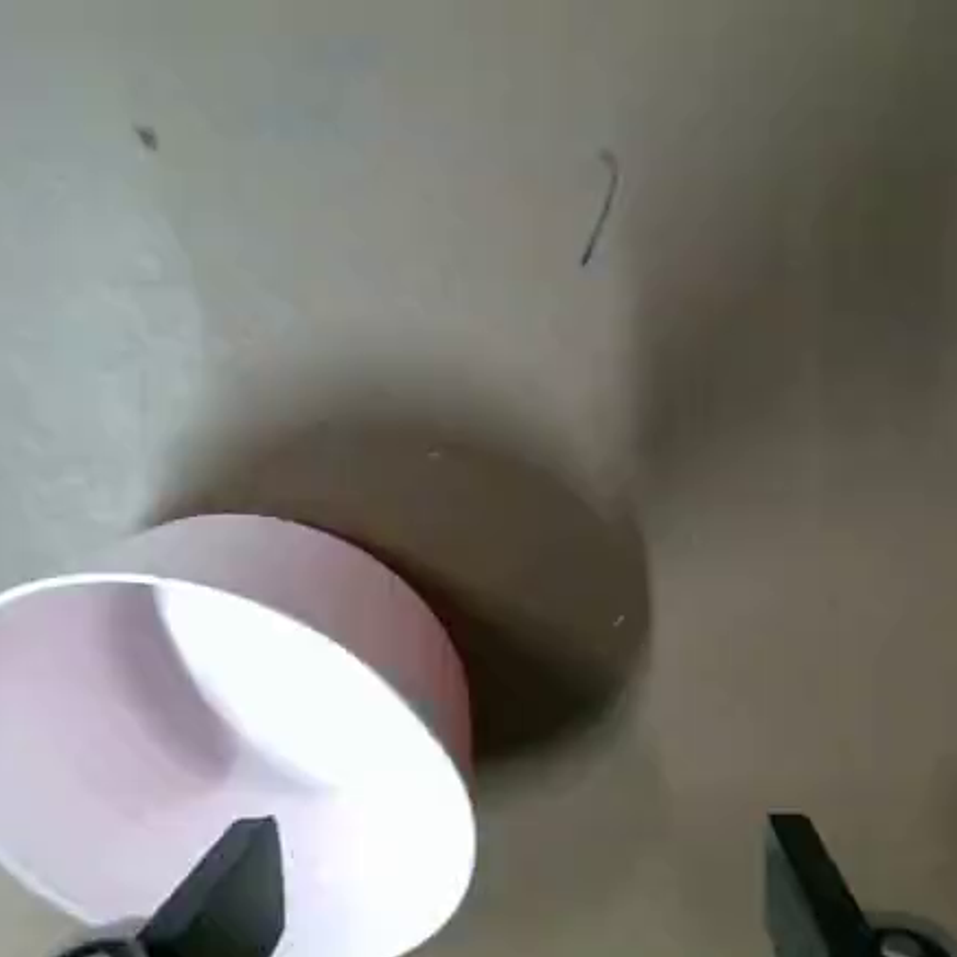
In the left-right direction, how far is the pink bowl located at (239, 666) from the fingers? Left by 0.082 m
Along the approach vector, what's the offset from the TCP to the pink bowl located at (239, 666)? 0.071 m
